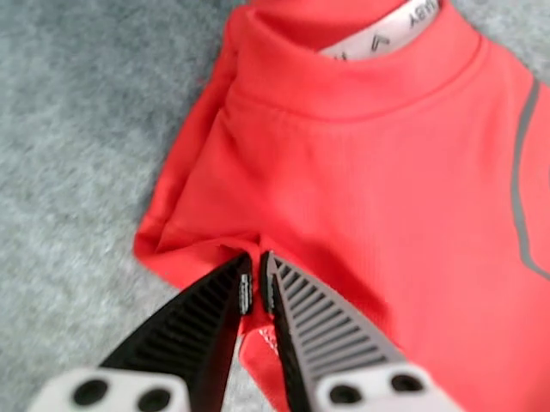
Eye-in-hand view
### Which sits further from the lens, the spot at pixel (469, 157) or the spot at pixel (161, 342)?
That's the spot at pixel (469, 157).

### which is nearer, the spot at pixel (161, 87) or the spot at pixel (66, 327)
The nearer one is the spot at pixel (161, 87).

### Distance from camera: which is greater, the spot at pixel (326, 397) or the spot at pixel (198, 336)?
The spot at pixel (198, 336) is deeper.

